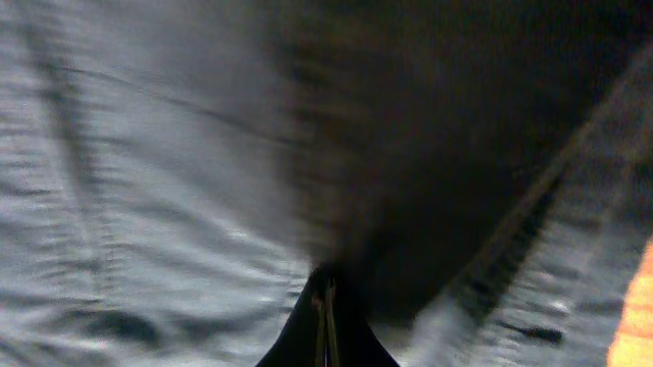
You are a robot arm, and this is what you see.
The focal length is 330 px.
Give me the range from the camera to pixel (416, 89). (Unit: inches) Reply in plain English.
The image puts pixel (416, 89) at a depth of 3.0 inches.
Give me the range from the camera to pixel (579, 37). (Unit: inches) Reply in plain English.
The image puts pixel (579, 37) at a depth of 2.5 inches.
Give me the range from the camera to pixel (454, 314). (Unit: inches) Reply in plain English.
The image puts pixel (454, 314) at a depth of 4.0 inches.
